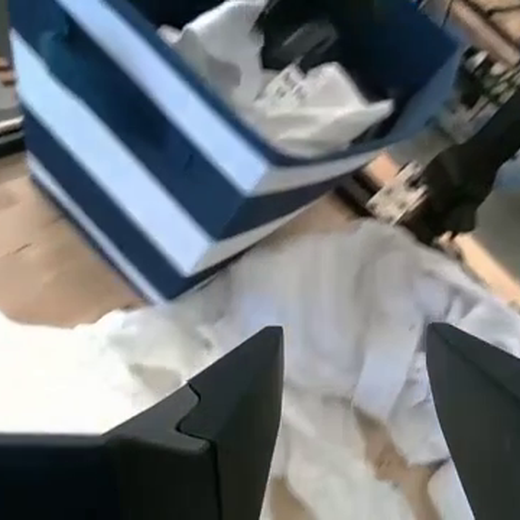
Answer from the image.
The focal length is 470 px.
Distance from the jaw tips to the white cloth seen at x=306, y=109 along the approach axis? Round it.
37 centimetres
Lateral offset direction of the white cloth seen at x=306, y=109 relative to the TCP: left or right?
left
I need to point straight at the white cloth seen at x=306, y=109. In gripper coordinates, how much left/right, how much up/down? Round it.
1 centimetre to the left, 4 centimetres up
